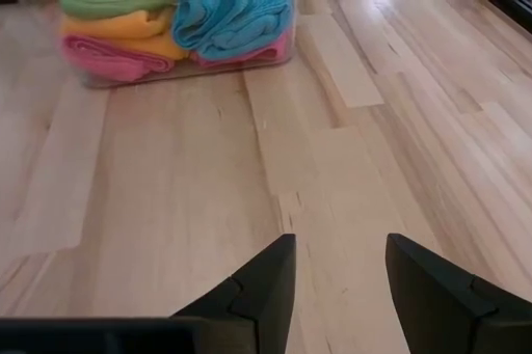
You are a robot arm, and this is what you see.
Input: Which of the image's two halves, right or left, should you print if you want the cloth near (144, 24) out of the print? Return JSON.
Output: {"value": "right"}
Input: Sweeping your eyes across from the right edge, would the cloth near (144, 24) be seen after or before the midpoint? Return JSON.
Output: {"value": "after"}
